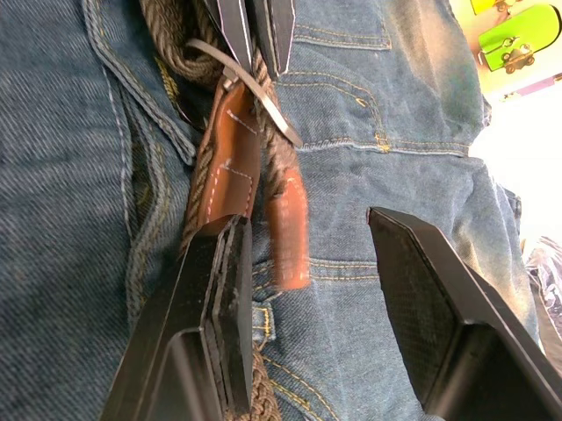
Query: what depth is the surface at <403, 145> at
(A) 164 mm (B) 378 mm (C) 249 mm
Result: C
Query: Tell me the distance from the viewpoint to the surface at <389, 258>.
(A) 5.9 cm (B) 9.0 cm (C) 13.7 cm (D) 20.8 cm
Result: B
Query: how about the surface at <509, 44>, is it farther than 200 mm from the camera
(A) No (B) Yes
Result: B
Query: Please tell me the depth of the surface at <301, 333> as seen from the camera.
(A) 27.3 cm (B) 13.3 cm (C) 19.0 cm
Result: B
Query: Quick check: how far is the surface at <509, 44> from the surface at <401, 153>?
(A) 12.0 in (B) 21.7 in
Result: A
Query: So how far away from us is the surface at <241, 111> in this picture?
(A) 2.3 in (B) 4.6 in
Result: B
